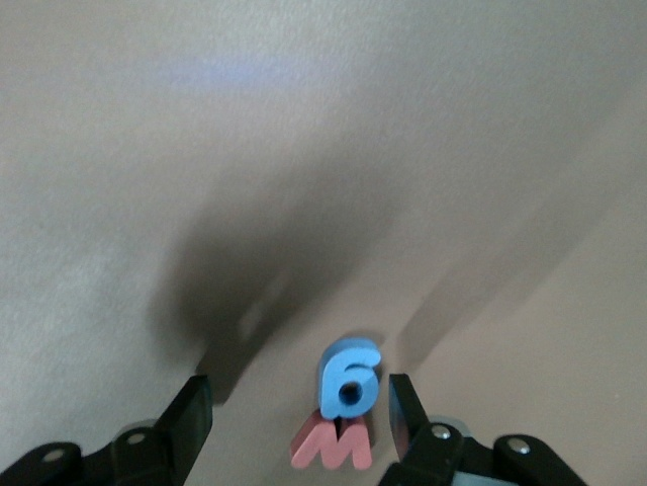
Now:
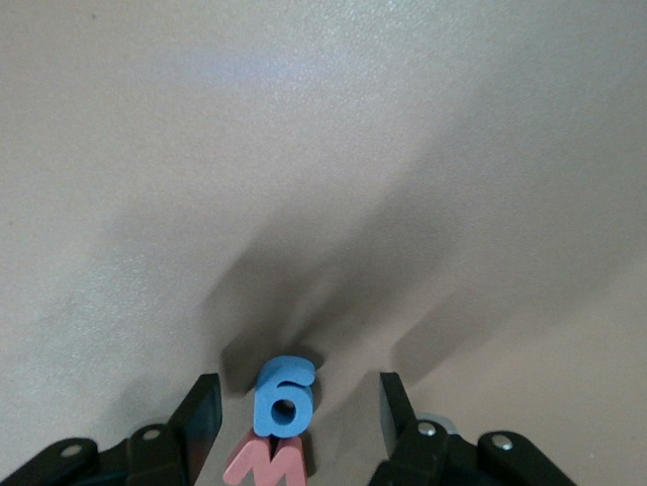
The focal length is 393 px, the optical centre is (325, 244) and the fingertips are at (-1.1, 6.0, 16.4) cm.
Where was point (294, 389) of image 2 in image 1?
[361, 370]
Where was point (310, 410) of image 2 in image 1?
[376, 389]
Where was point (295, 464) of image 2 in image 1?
[361, 441]
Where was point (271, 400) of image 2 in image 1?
[339, 383]
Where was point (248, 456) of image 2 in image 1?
[315, 438]
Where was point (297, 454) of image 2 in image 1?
[363, 432]
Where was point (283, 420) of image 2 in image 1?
[349, 401]
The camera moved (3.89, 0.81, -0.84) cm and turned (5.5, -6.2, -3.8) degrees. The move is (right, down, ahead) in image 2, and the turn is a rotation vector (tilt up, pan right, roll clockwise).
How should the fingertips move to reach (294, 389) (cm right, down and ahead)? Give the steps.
In image 1: (361, 370)
Lens distortion: small
With the camera's turn undone = (361, 370) rotated by (-5.5, 6.2, 3.8) degrees = (396, 419)
Parallax in x = 396 − 294 = 102 px
Pixels from centre = 396 − 325 = 71 px
Depth = (focal length × move right − pixels from centre × move ahead) ÷ parallax = (393 × 3.89 − 71 × (-0.84)) ÷ 102 = (1528.77 − (-59.64)) ÷ 102 = 1588.41 ÷ 102 = 15.6 cm
Right of the camera = (x − centre x) × depth ÷ focal length = (294 − 325) × 15.6 ÷ 393 = -1.2 cm
Down from the camera = (y − centre y) × depth ÷ focal length = (389 − 244) × 15.6 ÷ 393 = 5.8 cm
From the fingertips = (right, down, depth) − fingertips = (-1.2, 5.8, 15.6) − (-1.1, 6.0, 16.4) = (-0.1, -0.2, -0.8) cm
If I closed now, would that point be between the fingertips? yes
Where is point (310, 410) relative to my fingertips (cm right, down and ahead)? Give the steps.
In image 1: (376, 389)
Lens distortion: small
With the camera's turn undone = (376, 389) rotated by (-5.5, 6.2, 3.8) degrees = (411, 442)
Parallax in x = 411 − 310 = 101 px
Pixels from centre = 411 − 325 = 86 px
Depth = (focal length × move right − pixels from centre × move ahead) ÷ parallax = (393 × 3.89 − 86 × (-0.84)) ÷ 101 = (1528.77 − (-72.24)) ÷ 101 = 1601.01 ÷ 101 = 15.9 cm
Right of the camera = (x − centre x) × depth ÷ focal length = (310 − 325) × 15.9 ÷ 393 = -0.6 cm
Down from the camera = (y − centre y) × depth ÷ focal length = (410 − 244) × 15.9 ÷ 393 = 6.7 cm
From the fingertips = (right, down, depth) − fingertips = (-0.6, 6.7, 15.9) − (-1.1, 6.0, 16.4) = (0.5, 0.7, -0.5) cm
If I closed now, would that point be between the fingertips? yes
